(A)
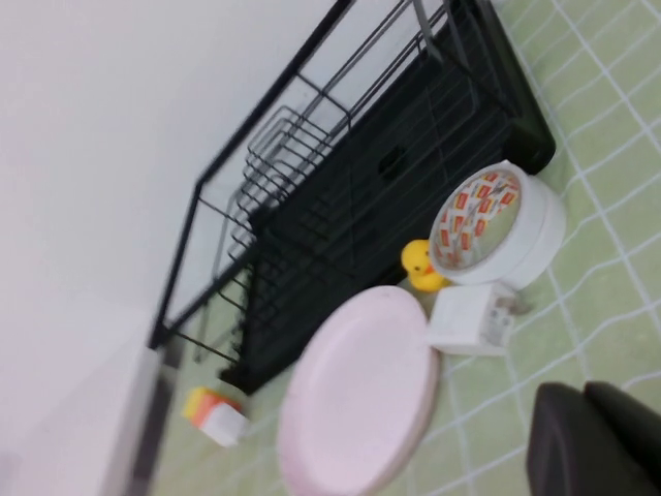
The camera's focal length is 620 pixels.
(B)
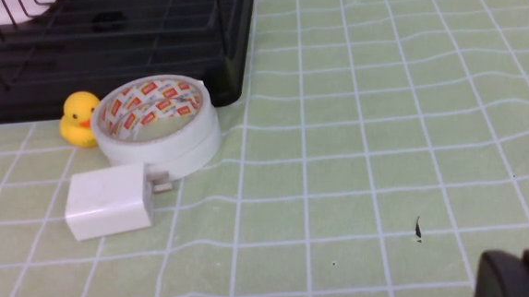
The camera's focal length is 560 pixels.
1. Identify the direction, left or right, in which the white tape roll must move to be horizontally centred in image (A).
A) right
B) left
B
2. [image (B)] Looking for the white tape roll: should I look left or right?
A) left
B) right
A
